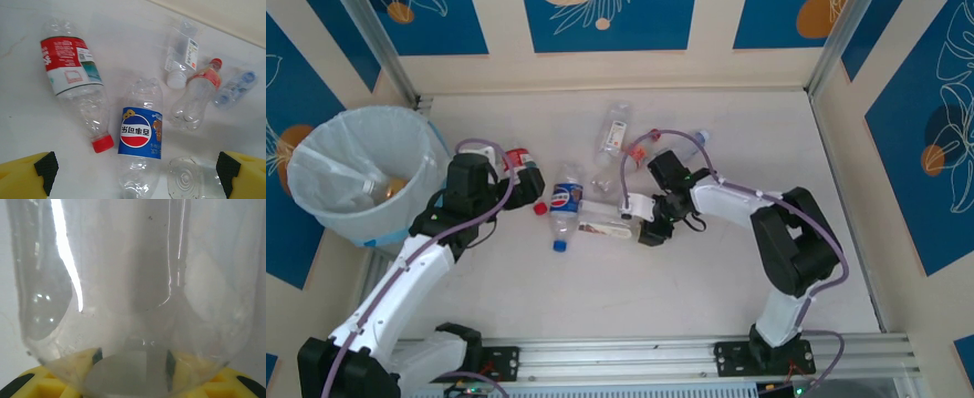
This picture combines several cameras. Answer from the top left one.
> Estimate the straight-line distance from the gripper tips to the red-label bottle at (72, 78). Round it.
18 cm
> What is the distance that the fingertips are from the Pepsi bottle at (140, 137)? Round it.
16 cm
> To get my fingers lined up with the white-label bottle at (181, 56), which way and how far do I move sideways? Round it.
right by 11 cm
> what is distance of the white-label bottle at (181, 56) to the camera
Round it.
37 cm
